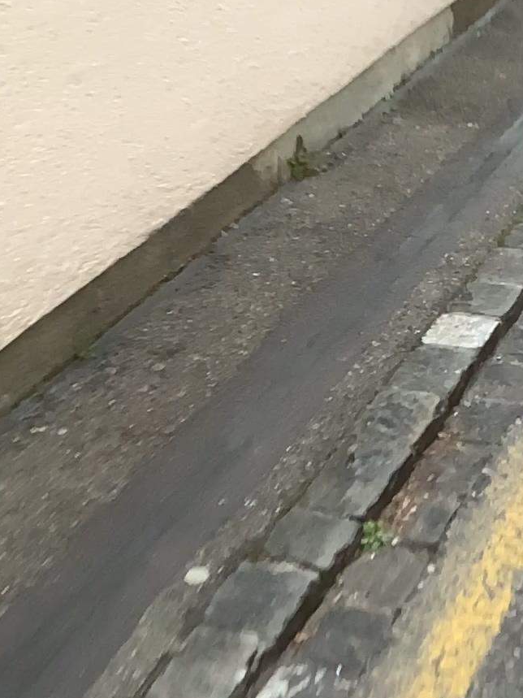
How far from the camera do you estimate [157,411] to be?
237 centimetres

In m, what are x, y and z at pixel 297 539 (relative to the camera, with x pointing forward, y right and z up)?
(2.02, 0.06, -0.30)

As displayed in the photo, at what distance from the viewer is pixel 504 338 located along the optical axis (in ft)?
8.40

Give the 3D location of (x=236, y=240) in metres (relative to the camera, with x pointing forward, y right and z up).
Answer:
(3.00, -0.06, 0.25)

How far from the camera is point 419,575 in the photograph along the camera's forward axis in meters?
1.96

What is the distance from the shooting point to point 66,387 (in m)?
2.47

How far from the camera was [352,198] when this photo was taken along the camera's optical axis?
316 cm

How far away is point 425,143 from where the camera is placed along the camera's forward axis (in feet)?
11.2

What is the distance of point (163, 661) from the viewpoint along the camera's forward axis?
5.90 ft

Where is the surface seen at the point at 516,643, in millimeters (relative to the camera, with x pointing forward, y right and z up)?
(1780, 356, -410)

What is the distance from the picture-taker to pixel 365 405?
2.33 m

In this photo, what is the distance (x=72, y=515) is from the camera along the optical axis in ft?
6.92
